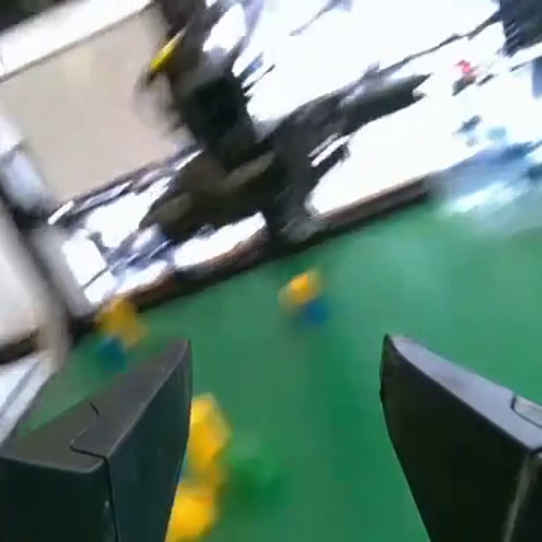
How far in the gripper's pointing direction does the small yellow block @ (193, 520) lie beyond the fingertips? 154 mm.
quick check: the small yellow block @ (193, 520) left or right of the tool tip Left.
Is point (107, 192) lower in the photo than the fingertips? No.
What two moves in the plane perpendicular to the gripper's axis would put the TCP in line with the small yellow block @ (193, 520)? 46 mm to the left / 218 mm down.
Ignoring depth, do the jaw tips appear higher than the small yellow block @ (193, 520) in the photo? Yes.
